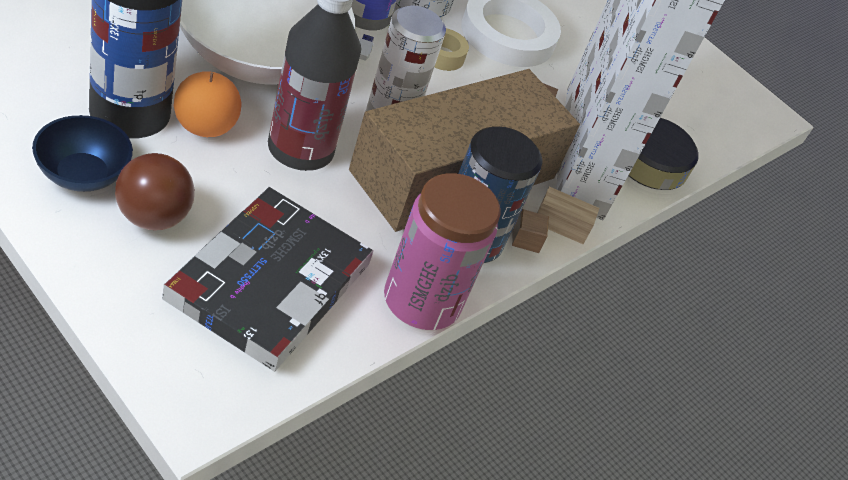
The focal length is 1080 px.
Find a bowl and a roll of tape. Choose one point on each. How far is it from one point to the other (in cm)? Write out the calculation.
Bowl: pixel (82, 152), depth: about 98.1 cm
Roll of tape: pixel (508, 45), depth: about 121.6 cm
Difference across the image: about 42.9 cm
Depth difference = 121.6 - 98.1 = 23.5 cm
Straight-line distance = sqrt(difference across the image^2 + depth difference^2) = sqrt(42.9^2 + 23.5^2) = 48.9 cm
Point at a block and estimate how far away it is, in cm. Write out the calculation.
Position in the image: (568, 215)
Edge pixels: (541, 204), (592, 226)
Apparent size = sqrt((592 - 541)^2 + (226 - 204)^2) = 56 px
Actual size: about 5.3 cm
Depth = focal length * actual size / apparent size = 1080 * 5.3 / 56 = 102.2 cm
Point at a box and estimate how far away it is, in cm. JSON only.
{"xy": [446, 133], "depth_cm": 100.7}
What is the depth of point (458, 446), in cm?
177.0
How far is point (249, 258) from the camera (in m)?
0.925
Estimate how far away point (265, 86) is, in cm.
110.7
